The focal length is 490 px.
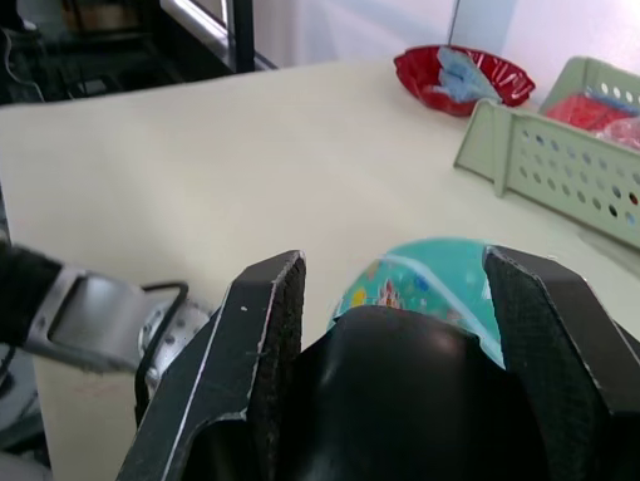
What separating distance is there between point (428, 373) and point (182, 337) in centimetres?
26.3

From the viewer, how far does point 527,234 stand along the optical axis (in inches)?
21.38

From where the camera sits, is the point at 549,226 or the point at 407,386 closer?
the point at 407,386

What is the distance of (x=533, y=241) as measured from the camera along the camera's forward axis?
0.53 metres

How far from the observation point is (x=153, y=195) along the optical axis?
1.883 feet

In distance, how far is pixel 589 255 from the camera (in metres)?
0.52

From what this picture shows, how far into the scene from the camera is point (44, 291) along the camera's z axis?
303 millimetres

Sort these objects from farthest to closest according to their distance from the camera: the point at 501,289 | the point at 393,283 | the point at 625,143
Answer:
1. the point at 625,143
2. the point at 393,283
3. the point at 501,289

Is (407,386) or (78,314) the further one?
(78,314)

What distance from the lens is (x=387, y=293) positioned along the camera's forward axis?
0.974 ft

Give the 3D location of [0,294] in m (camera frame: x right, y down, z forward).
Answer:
(-0.187, 0.032, 0.296)

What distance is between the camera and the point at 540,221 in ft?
1.84

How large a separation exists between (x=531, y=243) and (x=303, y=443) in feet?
1.71

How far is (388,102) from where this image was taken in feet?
2.56

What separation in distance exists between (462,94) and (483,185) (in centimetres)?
18.7

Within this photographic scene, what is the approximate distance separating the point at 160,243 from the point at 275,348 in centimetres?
46.9

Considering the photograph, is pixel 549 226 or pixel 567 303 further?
pixel 549 226

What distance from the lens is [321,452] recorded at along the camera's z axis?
6.6 cm

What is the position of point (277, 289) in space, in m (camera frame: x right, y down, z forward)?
(-0.006, 0.008, 0.077)

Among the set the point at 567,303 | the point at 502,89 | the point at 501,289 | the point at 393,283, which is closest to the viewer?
the point at 567,303

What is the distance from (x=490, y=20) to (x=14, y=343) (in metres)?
0.94

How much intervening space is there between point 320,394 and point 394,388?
1.1 centimetres

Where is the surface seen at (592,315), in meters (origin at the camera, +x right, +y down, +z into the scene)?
(0.037, 0.010, 0.064)
